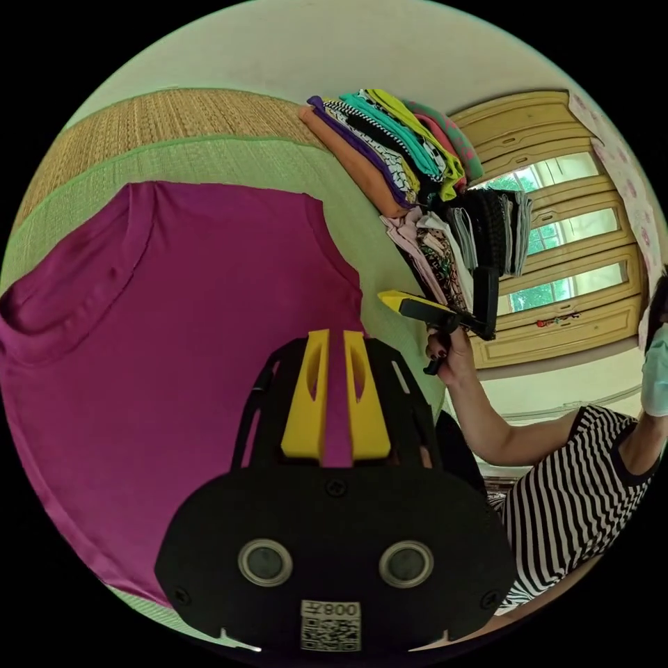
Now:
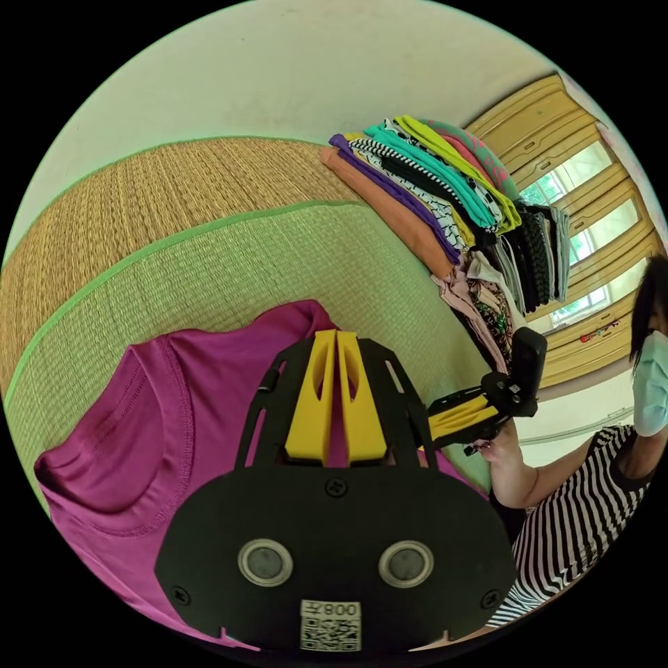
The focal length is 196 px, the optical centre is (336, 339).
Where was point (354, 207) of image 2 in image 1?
[316, 150]
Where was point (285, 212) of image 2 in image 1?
[256, 140]
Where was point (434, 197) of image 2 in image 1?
[388, 150]
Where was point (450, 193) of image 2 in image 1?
[401, 146]
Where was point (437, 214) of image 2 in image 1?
[388, 162]
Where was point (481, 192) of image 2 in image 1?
[428, 147]
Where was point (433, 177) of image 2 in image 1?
[388, 133]
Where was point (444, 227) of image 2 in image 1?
[393, 173]
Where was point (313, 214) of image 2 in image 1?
[278, 145]
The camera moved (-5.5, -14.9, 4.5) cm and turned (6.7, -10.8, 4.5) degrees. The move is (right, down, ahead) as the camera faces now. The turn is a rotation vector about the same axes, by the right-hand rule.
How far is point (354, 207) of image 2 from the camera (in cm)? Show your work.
Match in image 1: (316, 150)
Lens distortion: too large to triangulate
Depth by eye ≈ 39.2 cm
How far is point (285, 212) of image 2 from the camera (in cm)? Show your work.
Match in image 1: (256, 140)
Lens distortion: too large to triangulate
Depth by eye ≈ 28.3 cm
